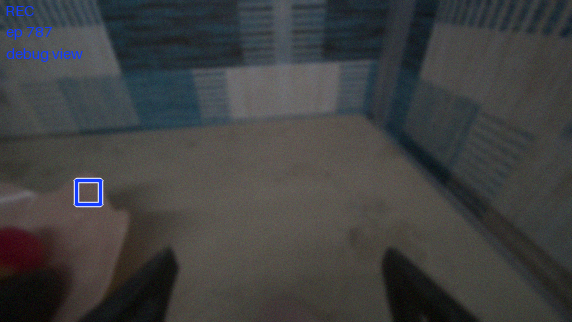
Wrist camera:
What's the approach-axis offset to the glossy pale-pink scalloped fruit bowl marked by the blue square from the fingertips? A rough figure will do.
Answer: 119mm
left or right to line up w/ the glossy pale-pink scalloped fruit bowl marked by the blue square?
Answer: left
